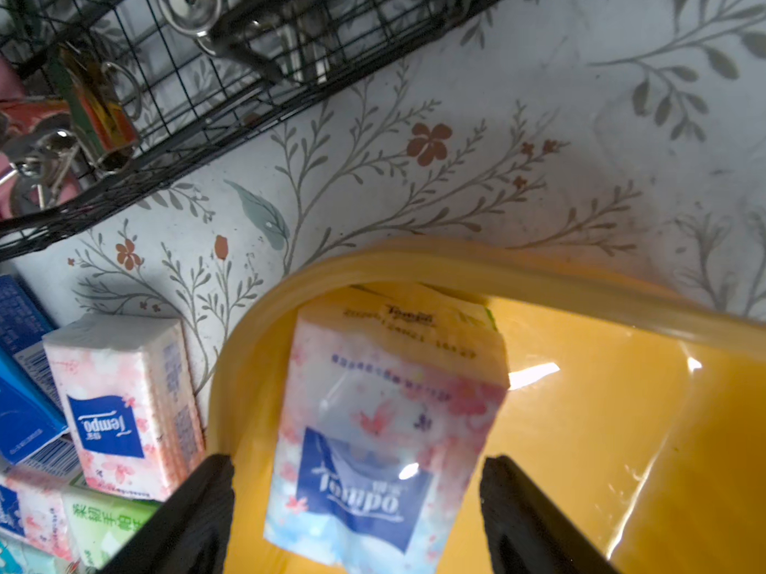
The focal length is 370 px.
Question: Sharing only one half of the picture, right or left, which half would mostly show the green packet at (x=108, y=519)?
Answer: Left

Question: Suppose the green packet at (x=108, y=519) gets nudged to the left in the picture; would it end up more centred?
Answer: No

